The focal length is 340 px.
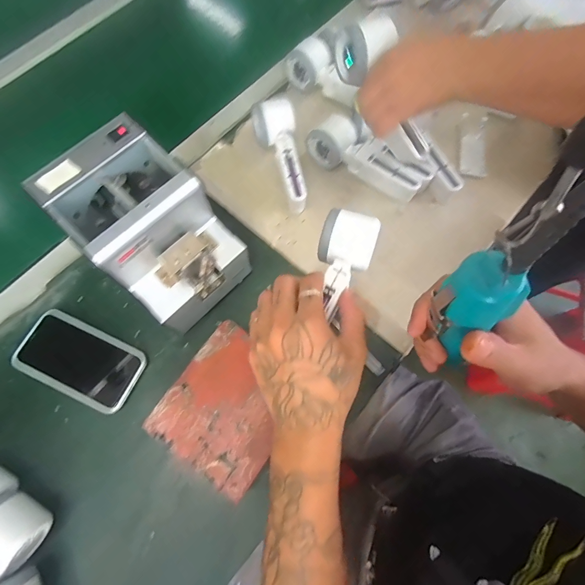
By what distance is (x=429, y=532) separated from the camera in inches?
15.15

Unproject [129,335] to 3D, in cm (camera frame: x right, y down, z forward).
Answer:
(-20.5, 5.4, 42.8)

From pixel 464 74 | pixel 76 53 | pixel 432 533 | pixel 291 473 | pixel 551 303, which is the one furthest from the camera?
pixel 551 303

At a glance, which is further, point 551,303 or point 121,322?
point 551,303

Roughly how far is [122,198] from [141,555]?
39.4 centimetres

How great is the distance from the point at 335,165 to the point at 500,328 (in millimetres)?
335

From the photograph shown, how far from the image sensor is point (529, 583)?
25.0cm

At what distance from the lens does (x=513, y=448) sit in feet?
3.517

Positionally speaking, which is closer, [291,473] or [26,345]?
[291,473]

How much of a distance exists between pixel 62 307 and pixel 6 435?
0.152 m

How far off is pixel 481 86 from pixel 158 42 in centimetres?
57.6

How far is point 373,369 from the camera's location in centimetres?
41.3

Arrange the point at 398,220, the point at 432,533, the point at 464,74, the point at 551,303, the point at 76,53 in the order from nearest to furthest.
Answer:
the point at 464,74 < the point at 432,533 < the point at 398,220 < the point at 76,53 < the point at 551,303

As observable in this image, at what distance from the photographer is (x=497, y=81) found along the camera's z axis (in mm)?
307

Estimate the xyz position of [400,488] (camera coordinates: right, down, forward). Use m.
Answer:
(0.156, 0.283, 0.492)

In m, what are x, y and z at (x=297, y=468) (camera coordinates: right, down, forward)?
(0.004, 0.134, 0.260)

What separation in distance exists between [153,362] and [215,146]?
1.062 feet

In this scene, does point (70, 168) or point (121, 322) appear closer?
point (70, 168)

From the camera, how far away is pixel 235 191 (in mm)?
495

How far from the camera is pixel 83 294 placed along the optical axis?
441 mm

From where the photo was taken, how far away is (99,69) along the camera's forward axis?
2.010 feet

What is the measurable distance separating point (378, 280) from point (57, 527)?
18.12 inches

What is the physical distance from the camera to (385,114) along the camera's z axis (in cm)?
36.0
